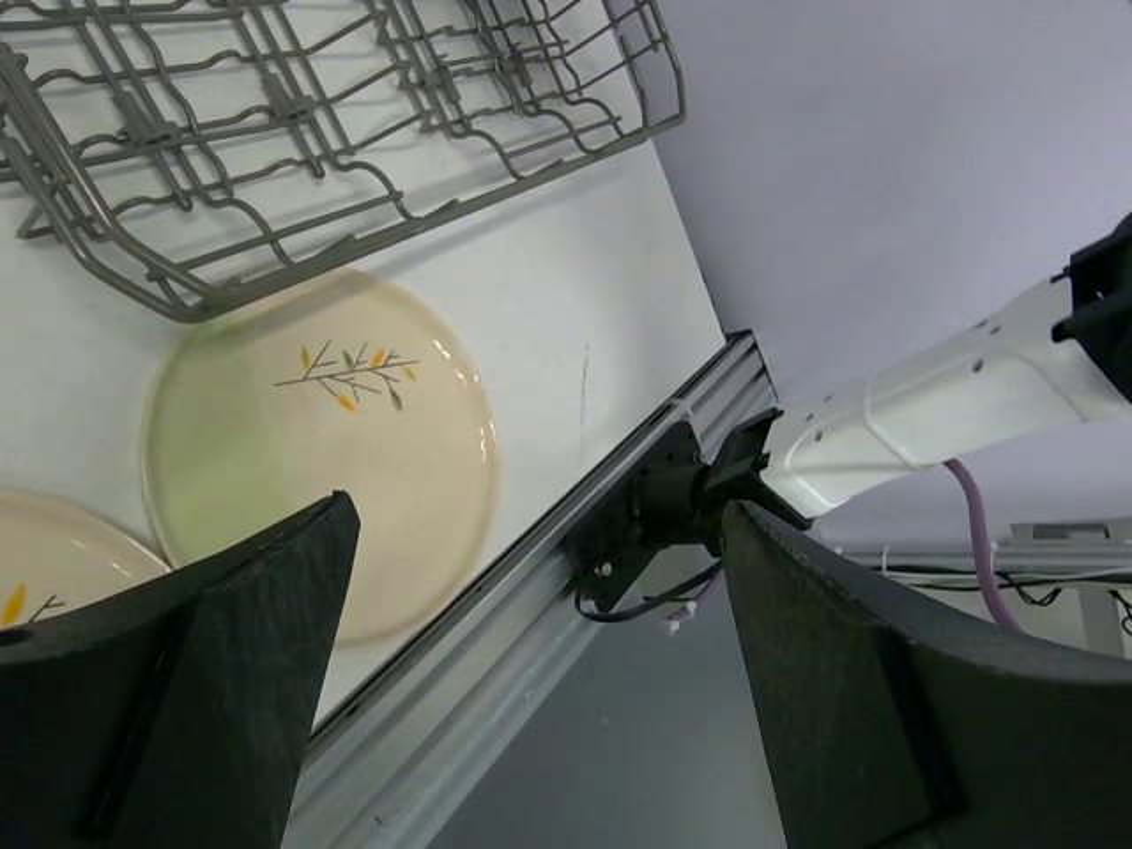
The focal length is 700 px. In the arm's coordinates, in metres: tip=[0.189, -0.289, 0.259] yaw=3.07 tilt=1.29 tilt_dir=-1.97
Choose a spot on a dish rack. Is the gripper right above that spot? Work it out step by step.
Dish rack: pixel (218, 151)
Where the gripper would land: (149, 554)
Gap right in the picture: about -0.002 m
Gap up in the picture: about 0.205 m
Picture right, in the arm's axes = (cos(yaw), sin(yaw)) = (cos(3.07), sin(3.07)) = (-0.997, 0.072)
Picture up, in the arm's axes = (-sin(yaw), cos(yaw)) = (-0.072, -0.997)
Move = gap right * picture right + gap up * picture up = -0.002 * (-0.997, 0.072) + 0.205 * (-0.072, -0.997) = (-0.013, -0.205) m
Target = tip + move = (0.189, -0.289) + (-0.013, -0.205) = (0.176, -0.494) m
Length of the move = sqrt((-0.013)^2 + (-0.205)^2) = 0.205 m
Lined up (within 0.02 m)? 0.205 >= 0.02, so no
